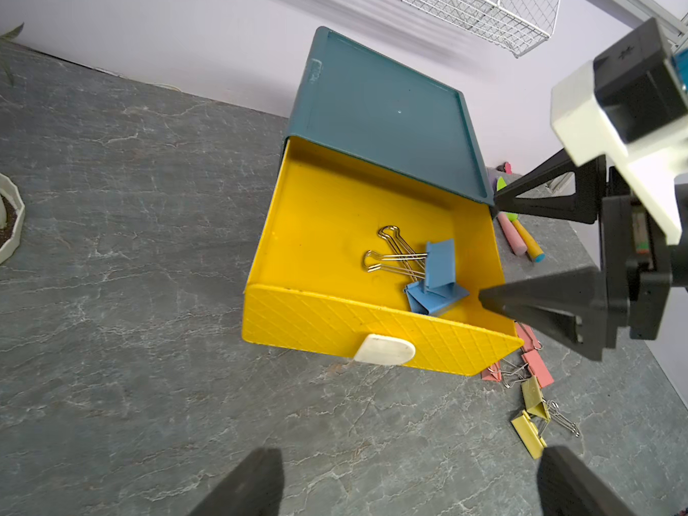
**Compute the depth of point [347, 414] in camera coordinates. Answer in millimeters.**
Roughly 371 millimeters.

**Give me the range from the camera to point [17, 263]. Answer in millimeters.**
Depth: 387 millimeters.

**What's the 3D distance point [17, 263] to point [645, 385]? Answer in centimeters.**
Approximately 86.9 centimeters.

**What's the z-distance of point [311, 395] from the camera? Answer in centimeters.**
It's 37.6 centimeters away.

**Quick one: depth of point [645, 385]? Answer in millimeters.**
The depth is 515 millimeters.

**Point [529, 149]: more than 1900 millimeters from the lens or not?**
no

